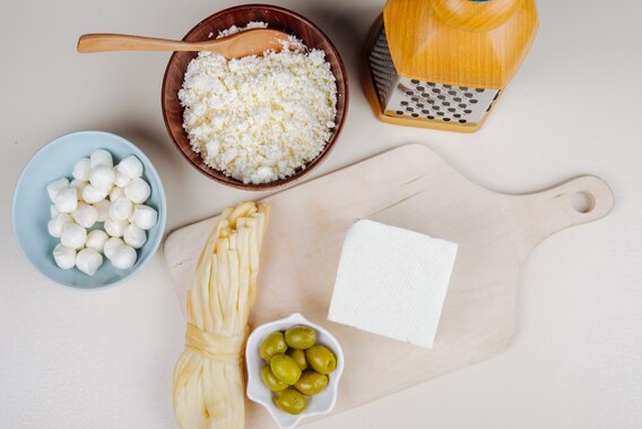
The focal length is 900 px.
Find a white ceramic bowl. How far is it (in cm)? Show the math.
Pixel: (265, 392)
Edge pixels: (269, 323), (310, 415)
Size in the image = sqrt((310 - 269)^2 + (415 - 323)^2) = 101 px
Physical size ≈ 8.3 cm
Depth = focal length * physical size / size in the image = 900 * 8.3 / 101 = 74.0 cm
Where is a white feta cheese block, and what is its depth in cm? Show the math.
Pixel: (392, 282)
Edge pixels: (341, 254), (441, 309)
Size in the image = sqrt((441 - 341)^2 + (309 - 254)^2) = 114 px
Physical size ≈ 9.1 cm
Depth = focal length * physical size / size in the image = 900 * 9.1 / 114 = 71.8 cm
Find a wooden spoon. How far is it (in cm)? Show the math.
Pixel: (216, 46)
Edge pixels: (76, 46), (288, 40)
Size in the image = sqrt((288 - 76)^2 + (46 - 40)^2) = 212 px
Physical size ≈ 17.3 cm
Depth = focal length * physical size / size in the image = 900 * 17.3 / 212 = 73.4 cm
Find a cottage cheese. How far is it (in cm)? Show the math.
Pixel: (259, 111)
Edge pixels: (183, 118), (336, 102)
Size in the image = sqrt((336 - 183)^2 + (118 - 102)^2) = 154 px
Physical size ≈ 12.6 cm
Depth = focal length * physical size / size in the image = 900 * 12.6 / 154 = 73.6 cm
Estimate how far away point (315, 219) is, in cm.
78.4
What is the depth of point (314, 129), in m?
0.745
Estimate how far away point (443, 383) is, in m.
0.792
